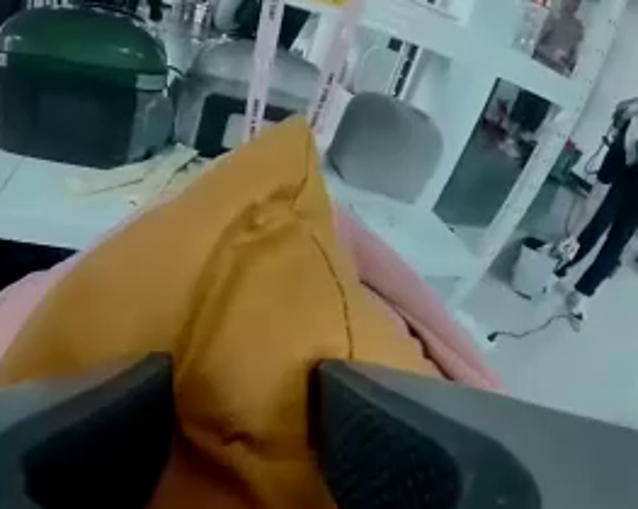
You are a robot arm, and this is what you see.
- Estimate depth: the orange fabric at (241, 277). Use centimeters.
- 12 cm from the camera.
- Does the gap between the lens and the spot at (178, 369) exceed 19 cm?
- no
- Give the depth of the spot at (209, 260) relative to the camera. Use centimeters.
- Approximately 12 cm.
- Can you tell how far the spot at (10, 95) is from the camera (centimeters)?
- It's roughly 42 cm from the lens.
